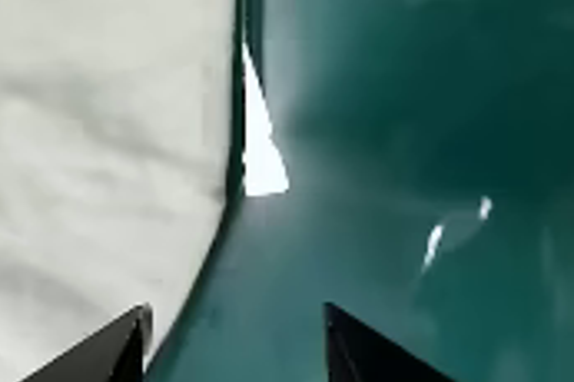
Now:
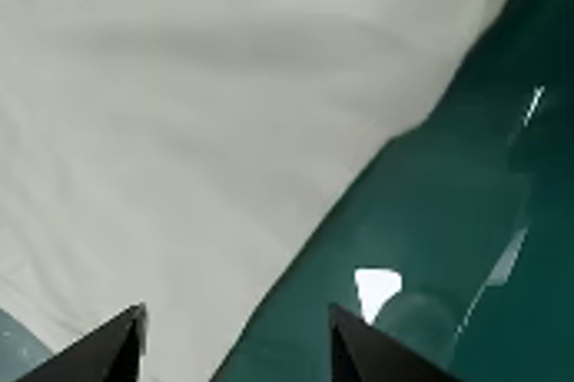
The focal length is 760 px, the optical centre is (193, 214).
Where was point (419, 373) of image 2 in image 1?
on the gripper
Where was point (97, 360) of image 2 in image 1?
on the gripper
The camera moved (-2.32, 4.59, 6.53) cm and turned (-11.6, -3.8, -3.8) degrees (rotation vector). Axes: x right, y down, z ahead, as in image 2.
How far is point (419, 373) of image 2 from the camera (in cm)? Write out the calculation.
Same point in image 1: it moves with the camera, so can't triangulate
Depth ≈ 12.9 cm
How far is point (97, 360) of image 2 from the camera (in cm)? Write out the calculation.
Same point in image 1: it moves with the camera, so can't triangulate
Depth ≈ 13.7 cm
